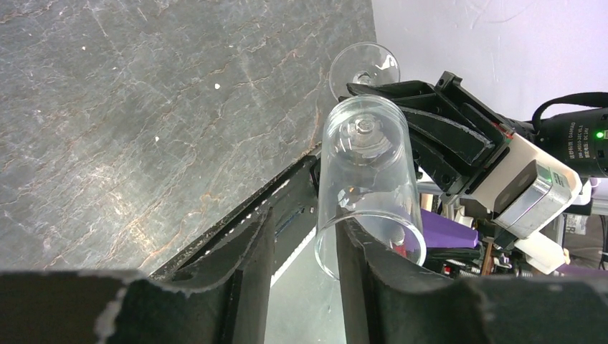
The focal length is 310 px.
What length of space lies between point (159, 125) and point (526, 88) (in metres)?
0.704

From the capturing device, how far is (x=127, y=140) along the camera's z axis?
293 mm

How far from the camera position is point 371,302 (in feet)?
0.232

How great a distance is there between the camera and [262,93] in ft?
1.412

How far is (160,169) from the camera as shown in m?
0.322

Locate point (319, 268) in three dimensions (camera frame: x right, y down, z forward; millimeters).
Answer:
(19, 177, 579)

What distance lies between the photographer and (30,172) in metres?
0.238

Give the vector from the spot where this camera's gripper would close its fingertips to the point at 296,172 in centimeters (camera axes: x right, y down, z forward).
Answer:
(-1.9, -2.0, 35.5)

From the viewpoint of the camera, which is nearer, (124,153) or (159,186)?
(124,153)

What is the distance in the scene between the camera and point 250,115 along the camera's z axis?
416mm

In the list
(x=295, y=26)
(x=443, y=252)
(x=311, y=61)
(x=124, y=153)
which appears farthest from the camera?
(x=443, y=252)

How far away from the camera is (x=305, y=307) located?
55.0cm

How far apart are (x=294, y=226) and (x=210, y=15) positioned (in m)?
0.321

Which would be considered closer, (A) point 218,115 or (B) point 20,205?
(B) point 20,205

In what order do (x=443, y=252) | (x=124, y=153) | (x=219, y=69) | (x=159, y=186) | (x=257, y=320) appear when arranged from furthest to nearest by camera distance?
1. (x=443, y=252)
2. (x=219, y=69)
3. (x=159, y=186)
4. (x=124, y=153)
5. (x=257, y=320)

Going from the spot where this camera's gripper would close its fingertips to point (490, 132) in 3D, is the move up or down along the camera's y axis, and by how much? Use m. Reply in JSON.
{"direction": "up", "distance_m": 0.049}

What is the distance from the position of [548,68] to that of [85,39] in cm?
75.5

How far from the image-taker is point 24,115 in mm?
233

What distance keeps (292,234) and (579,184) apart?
0.380 meters

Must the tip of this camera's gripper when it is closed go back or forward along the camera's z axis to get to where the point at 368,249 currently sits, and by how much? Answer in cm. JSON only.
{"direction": "back", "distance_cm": 5.7}

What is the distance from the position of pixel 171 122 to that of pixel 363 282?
306mm

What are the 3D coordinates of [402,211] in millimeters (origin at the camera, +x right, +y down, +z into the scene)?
(45, 18, 150)

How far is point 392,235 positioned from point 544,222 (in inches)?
4.50

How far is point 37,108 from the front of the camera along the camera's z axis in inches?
9.41

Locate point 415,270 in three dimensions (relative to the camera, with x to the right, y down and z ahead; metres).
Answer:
(0.026, 0.024, 0.076)

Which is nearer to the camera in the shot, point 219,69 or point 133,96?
point 133,96

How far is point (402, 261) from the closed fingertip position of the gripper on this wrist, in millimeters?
71
